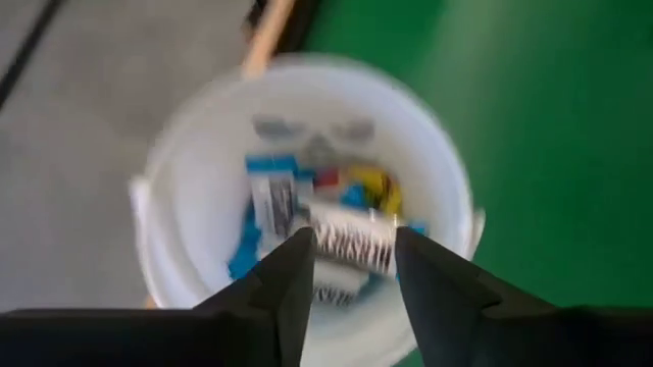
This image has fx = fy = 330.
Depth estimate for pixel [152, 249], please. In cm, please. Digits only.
14.7
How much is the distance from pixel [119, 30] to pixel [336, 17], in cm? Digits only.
138.9
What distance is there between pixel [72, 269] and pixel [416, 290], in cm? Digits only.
138.7
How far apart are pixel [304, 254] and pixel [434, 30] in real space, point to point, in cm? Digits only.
27.8
